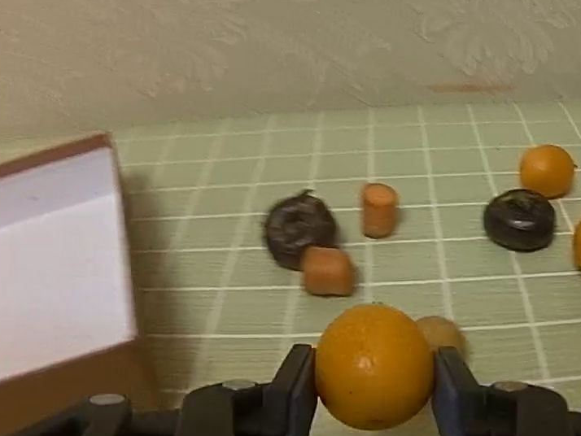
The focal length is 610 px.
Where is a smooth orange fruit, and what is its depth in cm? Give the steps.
Position in the image: (373, 377)
Opposite edges: (374, 303), (374, 430)
Size in the image = 430 − 303 = 127 px
Real size ≈ 3.0 cm
Distance = focal length × real size ÷ size in the image = 610 × 3.0 ÷ 127 = 14.4 cm
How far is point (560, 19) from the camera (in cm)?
44.7
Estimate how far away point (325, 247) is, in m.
0.304
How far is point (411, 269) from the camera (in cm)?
30.1
